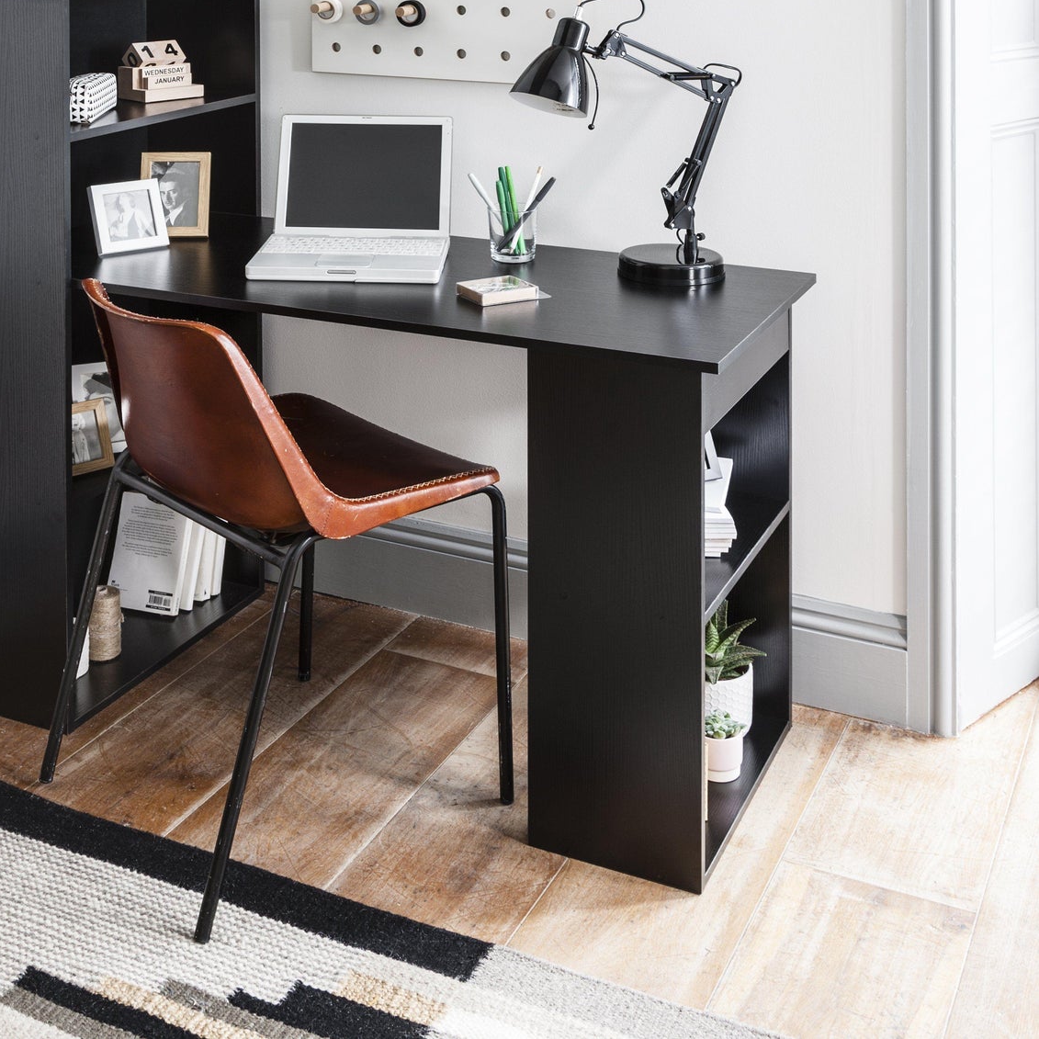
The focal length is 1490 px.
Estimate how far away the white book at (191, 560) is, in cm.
271.5
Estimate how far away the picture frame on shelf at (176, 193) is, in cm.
259.6
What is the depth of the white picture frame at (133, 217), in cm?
246.7
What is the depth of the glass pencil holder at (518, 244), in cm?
239.3
